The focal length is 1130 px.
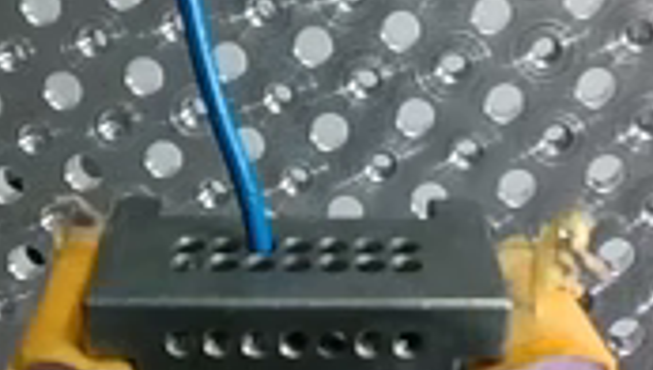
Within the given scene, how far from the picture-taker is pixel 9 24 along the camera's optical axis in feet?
0.857

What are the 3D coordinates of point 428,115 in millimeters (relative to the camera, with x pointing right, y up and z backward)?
(23, 16, -259)

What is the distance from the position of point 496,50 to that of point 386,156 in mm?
35

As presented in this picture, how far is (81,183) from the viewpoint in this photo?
0.891 ft

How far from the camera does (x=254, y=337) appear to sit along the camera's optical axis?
11.7cm

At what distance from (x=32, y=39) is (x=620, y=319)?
0.501ft

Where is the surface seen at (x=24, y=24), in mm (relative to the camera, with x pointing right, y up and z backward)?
(-70, 37, -261)

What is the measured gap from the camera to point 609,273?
266 millimetres

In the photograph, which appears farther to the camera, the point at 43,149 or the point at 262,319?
the point at 43,149

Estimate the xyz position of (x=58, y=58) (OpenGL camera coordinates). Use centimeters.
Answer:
(-6.3, 3.0, -26.3)

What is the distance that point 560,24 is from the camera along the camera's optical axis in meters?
0.252

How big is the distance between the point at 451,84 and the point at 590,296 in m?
0.060

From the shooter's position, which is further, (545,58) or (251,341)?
(545,58)

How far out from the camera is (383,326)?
11.7 cm

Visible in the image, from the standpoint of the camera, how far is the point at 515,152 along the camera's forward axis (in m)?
0.260

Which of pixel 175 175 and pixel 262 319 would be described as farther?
pixel 175 175

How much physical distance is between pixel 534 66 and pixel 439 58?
0.069 ft

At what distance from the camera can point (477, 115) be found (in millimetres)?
258

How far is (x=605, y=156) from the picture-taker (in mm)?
259

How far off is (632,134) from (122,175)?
0.389ft
